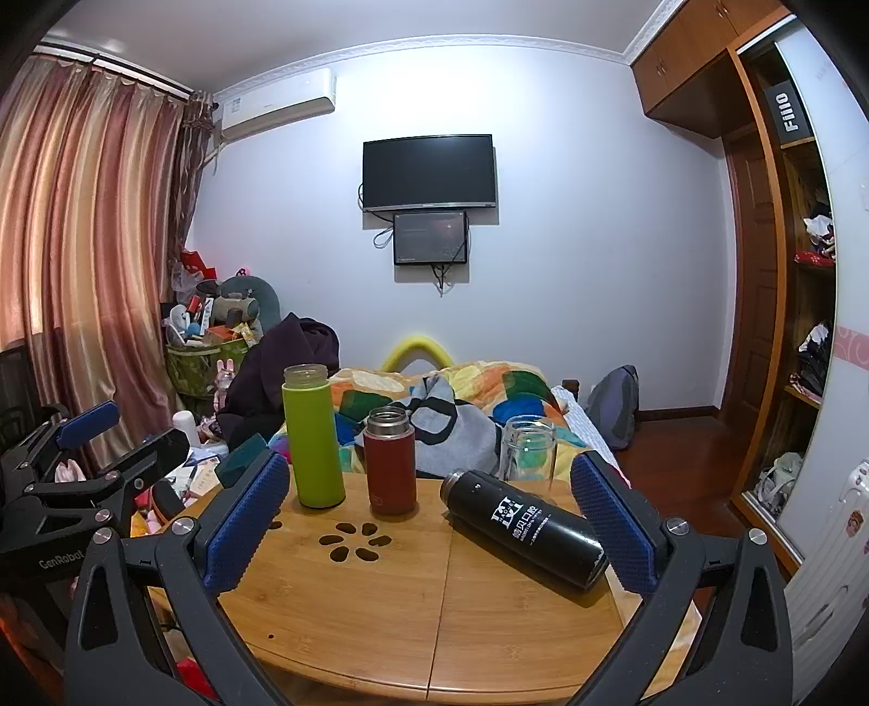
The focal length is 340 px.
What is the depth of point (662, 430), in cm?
177.8
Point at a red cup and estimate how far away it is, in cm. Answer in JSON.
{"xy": [390, 462], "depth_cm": 36.7}
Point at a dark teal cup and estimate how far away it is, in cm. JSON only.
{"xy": [242, 454], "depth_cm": 39.7}
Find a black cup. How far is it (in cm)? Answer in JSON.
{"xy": [524, 530], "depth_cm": 27.7}
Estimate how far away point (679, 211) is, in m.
1.510
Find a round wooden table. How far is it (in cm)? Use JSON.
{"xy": [413, 614], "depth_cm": 22.9}
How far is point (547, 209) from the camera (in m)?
1.646
